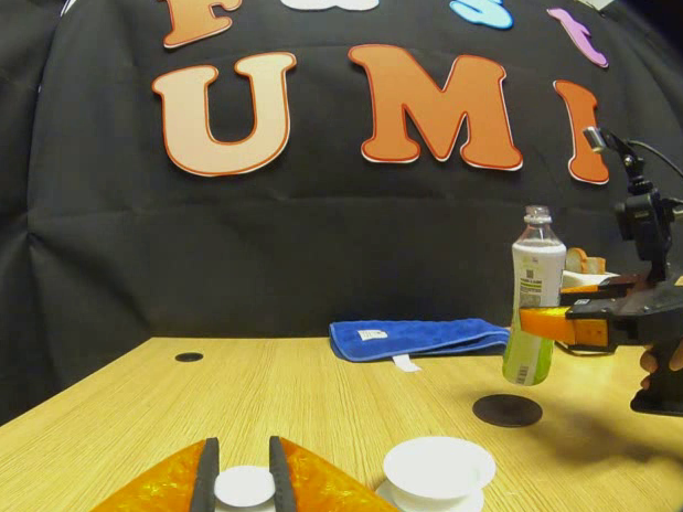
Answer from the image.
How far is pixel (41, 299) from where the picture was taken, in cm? Roughly 59.9 cm.
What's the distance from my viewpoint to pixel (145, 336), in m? Roughly 0.778 m.
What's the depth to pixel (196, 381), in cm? Roughly 52.2 cm.
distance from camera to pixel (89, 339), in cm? Roughly 68.5 cm.
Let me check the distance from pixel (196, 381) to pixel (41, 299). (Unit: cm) Roughly 48.2 cm.
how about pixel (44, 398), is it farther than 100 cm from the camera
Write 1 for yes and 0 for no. 0
